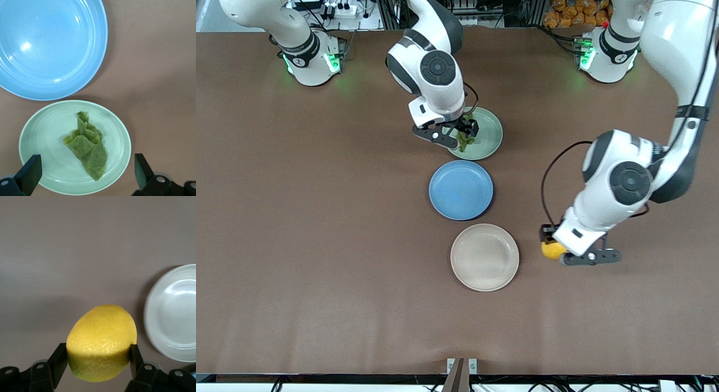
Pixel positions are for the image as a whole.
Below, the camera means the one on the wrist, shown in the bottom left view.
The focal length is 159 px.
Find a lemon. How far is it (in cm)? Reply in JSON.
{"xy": [101, 343], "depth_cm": 12.4}
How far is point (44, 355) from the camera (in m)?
0.324
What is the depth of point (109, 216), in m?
0.300
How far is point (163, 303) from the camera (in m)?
0.316
